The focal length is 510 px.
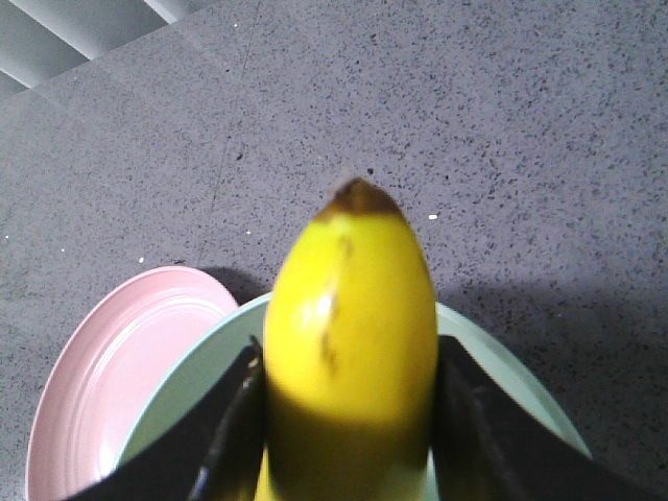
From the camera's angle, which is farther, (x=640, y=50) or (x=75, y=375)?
(x=75, y=375)

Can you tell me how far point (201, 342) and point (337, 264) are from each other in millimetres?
151

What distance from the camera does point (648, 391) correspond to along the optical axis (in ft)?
0.698

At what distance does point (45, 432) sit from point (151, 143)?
0.890ft

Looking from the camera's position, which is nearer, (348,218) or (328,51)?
(348,218)

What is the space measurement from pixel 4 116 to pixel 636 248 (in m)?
0.844

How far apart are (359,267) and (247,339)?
5.82 inches

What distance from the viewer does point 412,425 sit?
0.094 metres

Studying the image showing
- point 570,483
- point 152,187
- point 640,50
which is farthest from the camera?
point 152,187

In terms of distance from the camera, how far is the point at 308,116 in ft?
1.304

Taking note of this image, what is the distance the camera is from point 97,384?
388 millimetres

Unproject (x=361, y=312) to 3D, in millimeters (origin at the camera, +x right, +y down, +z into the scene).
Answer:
(4, 13, 89)

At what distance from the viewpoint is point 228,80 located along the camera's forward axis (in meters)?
0.479

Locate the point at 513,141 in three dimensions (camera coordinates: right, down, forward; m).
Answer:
(0.100, -0.056, 0.293)

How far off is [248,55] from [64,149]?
280mm

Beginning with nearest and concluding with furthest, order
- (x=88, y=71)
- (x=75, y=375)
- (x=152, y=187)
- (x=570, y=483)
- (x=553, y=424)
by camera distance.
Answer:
1. (x=570, y=483)
2. (x=553, y=424)
3. (x=75, y=375)
4. (x=152, y=187)
5. (x=88, y=71)

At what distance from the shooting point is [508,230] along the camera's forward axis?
0.895 ft

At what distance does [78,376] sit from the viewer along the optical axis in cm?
39.0

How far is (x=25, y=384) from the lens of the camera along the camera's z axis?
17.80 inches

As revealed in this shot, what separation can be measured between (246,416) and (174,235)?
35.6 centimetres

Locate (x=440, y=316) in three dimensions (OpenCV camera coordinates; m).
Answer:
(0.034, 0.025, 0.168)

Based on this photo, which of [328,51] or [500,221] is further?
[328,51]

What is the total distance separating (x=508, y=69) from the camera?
1.034ft
